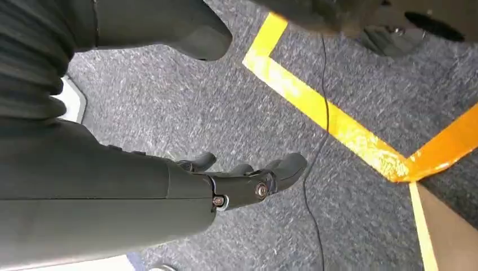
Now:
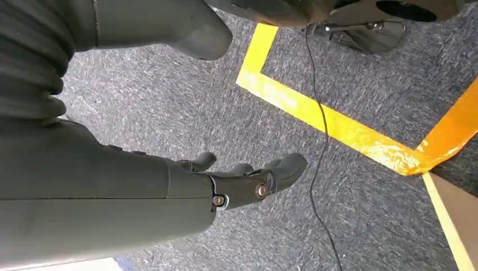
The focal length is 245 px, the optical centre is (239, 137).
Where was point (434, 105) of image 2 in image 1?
[436, 118]
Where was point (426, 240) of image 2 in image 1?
[399, 244]
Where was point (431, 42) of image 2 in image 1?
[447, 54]
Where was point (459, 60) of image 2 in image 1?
[470, 77]
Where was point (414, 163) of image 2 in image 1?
[403, 171]
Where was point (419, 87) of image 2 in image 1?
[424, 97]
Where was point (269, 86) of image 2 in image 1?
[275, 71]
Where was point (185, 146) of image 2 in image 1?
[181, 119]
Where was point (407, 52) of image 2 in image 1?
[421, 60]
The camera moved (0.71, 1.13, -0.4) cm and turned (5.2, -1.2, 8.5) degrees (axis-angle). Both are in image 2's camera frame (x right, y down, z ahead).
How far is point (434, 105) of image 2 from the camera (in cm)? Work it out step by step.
In image 1: (436, 118)
Lens distortion: small
Corrected for the turn = (436, 118) rotated by (-5.2, 1.2, -8.5) degrees = (439, 111)
Shift in y = 111 - 105 = 6 px, too small to triangulate
Depth ~ 48.8 cm
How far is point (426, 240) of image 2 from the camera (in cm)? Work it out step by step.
In image 1: (399, 244)
Lens distortion: small
Corrected for the turn = (399, 244) rotated by (-5.2, 1.2, -8.5) degrees = (430, 246)
Shift in y = 246 - 240 = 6 px, too small to triangulate
Depth ~ 54.1 cm
